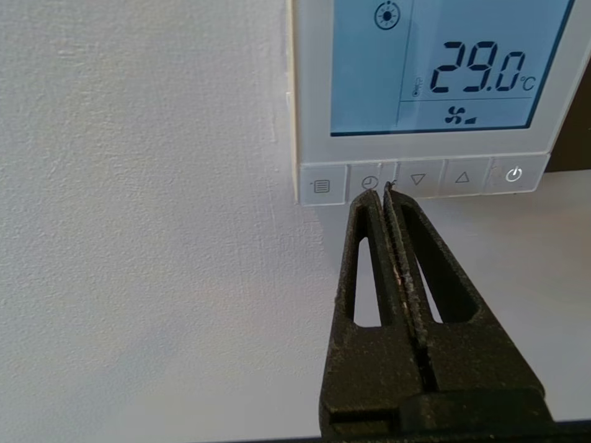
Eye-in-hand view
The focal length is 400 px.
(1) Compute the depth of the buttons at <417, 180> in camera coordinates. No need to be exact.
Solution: 13 cm
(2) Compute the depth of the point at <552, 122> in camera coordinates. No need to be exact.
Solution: 12 cm
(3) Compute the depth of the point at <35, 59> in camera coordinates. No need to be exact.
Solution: 12 cm
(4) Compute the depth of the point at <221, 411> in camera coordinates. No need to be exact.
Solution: 23 cm
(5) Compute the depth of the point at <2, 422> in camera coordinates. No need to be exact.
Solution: 21 cm
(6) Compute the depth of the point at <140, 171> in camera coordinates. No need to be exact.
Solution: 14 cm
